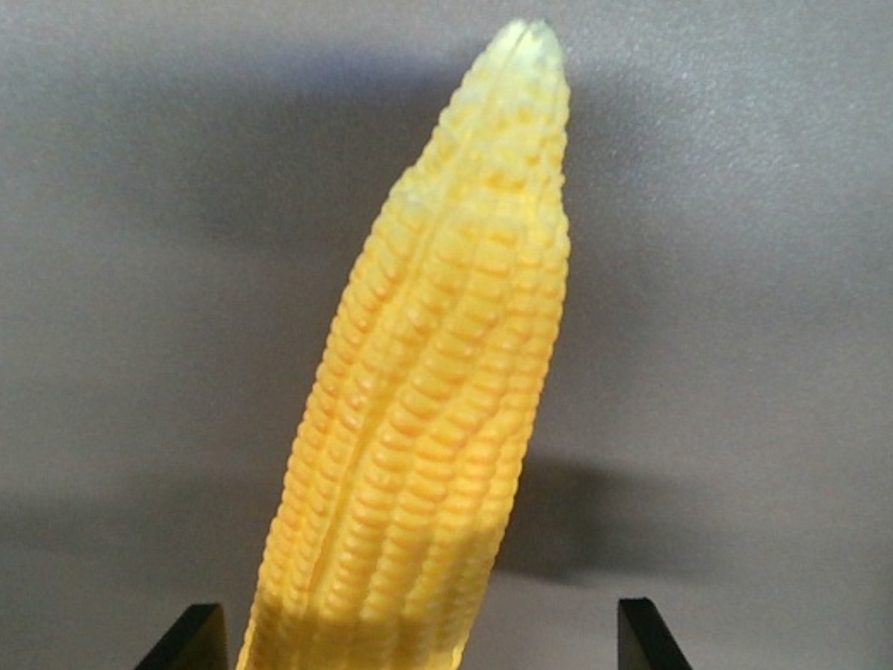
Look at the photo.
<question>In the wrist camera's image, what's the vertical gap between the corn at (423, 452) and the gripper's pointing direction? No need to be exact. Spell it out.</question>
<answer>up fifty millimetres</answer>
